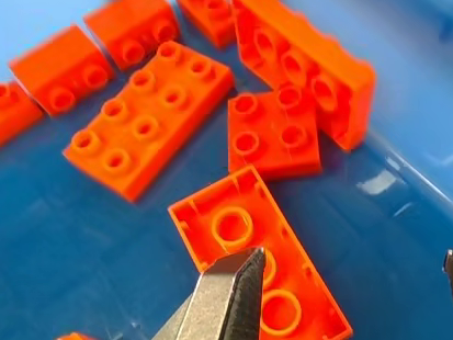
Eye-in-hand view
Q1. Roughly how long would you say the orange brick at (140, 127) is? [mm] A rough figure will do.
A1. 65 mm

